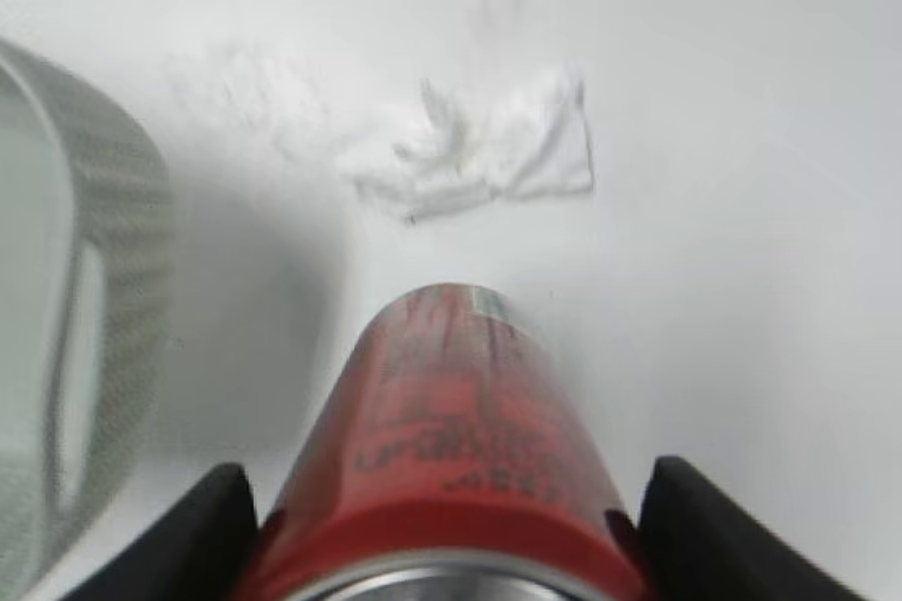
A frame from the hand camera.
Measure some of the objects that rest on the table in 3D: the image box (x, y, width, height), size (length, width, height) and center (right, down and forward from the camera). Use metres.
crumpled white tissue: [335, 68, 258, 151], [0.095, 0.046, 0.041], [0.006, -0.058, 0.314] m

